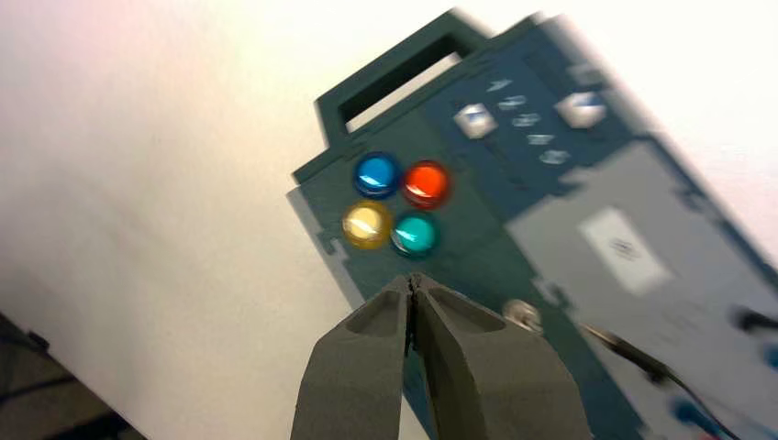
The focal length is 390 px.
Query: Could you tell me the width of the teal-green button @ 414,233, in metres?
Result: 0.028m
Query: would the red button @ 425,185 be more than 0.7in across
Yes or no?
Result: Yes
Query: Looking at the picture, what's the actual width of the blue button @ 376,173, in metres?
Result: 0.029m
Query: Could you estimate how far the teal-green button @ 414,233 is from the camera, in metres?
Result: 0.241m
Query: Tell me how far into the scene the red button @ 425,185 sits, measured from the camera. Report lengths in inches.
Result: 9.6in
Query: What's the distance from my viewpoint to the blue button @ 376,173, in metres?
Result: 0.251m
